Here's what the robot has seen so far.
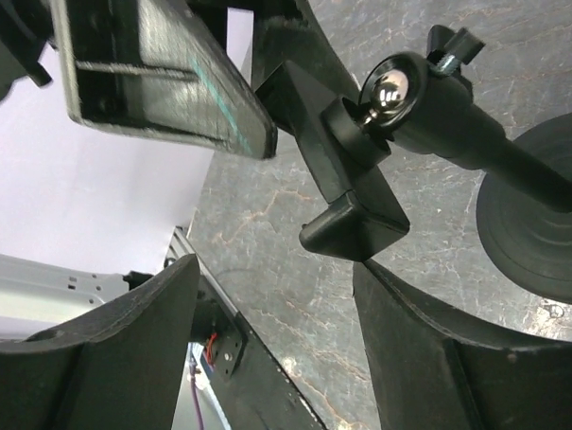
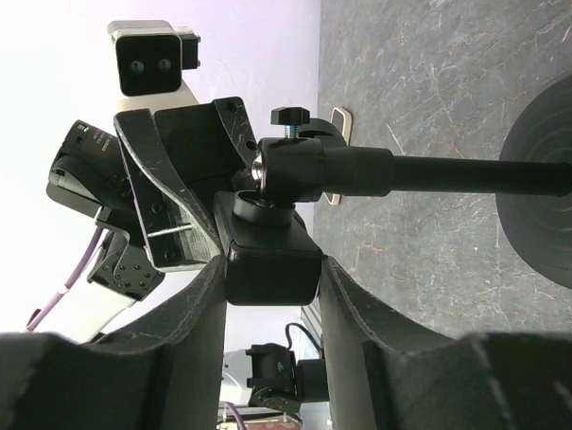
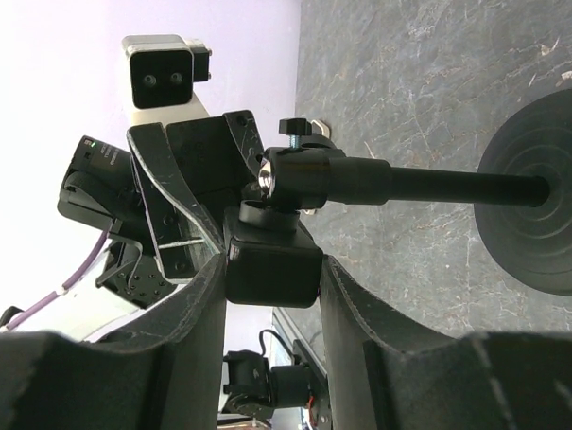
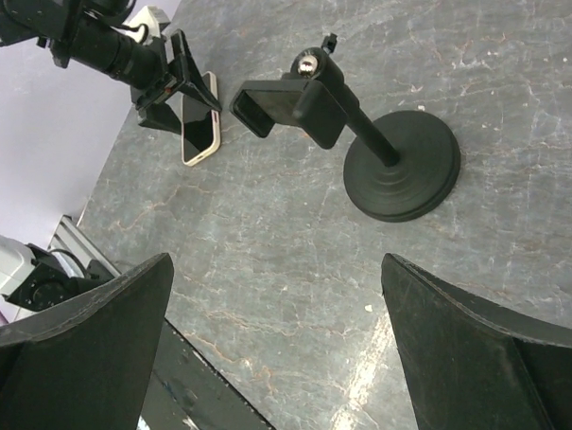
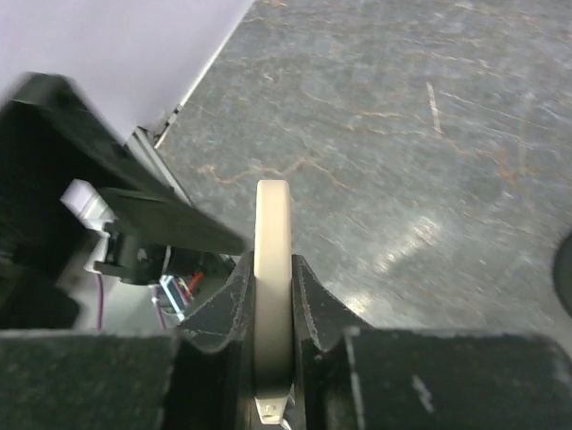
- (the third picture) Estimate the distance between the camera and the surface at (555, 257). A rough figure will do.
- 20 cm
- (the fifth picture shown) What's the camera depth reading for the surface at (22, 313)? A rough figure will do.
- 16 cm
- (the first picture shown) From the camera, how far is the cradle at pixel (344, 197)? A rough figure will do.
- 11 cm
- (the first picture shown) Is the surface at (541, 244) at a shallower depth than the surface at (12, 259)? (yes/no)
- Yes
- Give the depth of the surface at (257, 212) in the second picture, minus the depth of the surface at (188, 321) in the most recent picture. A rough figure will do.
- 7 cm
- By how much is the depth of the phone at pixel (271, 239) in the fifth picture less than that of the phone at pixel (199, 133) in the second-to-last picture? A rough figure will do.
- 44 cm
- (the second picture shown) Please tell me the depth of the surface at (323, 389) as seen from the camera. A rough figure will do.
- 8 cm
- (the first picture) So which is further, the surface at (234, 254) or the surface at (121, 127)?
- The surface at (234, 254)
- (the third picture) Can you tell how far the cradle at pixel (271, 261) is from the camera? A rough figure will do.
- 14 cm
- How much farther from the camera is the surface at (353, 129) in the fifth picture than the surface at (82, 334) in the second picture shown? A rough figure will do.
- 6 cm
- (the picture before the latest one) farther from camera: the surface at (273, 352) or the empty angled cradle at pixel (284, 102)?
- The surface at (273, 352)
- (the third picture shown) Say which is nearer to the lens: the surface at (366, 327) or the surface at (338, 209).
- The surface at (366, 327)
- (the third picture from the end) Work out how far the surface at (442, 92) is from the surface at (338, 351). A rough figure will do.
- 29 cm
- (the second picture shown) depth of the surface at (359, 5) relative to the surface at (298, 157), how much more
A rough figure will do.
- 38 cm
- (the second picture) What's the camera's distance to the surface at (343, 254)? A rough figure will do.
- 59 cm
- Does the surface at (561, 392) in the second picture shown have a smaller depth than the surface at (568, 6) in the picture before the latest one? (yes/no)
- Yes
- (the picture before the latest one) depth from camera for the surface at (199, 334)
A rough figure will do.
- 46 cm
